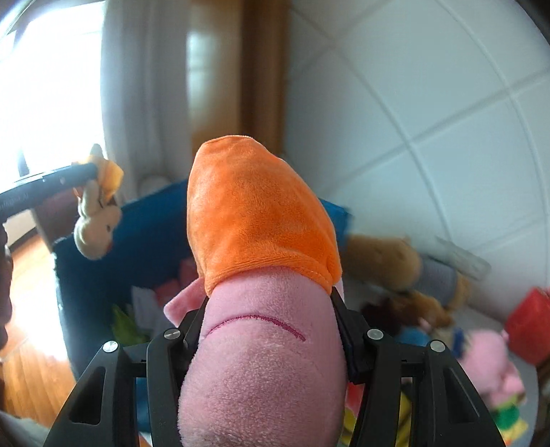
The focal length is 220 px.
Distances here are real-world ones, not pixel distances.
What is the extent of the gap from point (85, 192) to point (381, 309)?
61.3cm

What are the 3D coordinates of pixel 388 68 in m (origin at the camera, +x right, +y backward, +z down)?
(0.339, -0.480, -0.471)

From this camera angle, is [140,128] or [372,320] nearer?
[372,320]

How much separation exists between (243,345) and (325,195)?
80.6 centimetres

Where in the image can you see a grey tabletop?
(476, 321)

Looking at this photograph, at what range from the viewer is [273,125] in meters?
0.696

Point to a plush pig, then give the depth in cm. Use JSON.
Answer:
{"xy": [260, 365], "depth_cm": 5.4}

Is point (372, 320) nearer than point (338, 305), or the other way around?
point (338, 305)

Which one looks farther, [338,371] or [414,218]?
[414,218]

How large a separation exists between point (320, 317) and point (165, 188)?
1.786 feet

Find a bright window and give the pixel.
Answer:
[38, 76]

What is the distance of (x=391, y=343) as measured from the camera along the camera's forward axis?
6.5cm

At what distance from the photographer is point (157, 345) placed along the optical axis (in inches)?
2.50

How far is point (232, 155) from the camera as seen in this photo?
12.4 centimetres

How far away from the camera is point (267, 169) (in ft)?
0.389

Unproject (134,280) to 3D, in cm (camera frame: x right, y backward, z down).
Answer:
(-38.4, -50.6, 15.3)

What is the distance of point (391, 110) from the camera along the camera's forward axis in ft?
1.792

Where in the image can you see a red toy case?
(537, 321)

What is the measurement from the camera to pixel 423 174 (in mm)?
571

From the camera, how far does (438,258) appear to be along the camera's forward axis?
0.618m

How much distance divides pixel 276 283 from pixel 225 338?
0.029 m
